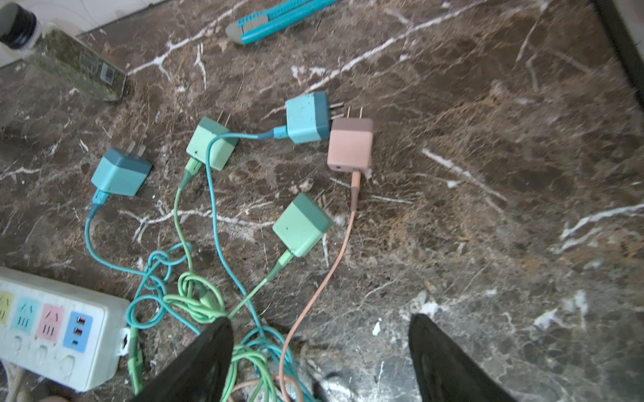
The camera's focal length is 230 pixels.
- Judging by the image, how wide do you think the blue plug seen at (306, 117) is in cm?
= 4.5
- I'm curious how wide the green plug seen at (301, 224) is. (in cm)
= 4.6
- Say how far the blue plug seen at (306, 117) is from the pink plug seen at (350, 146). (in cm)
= 5.5
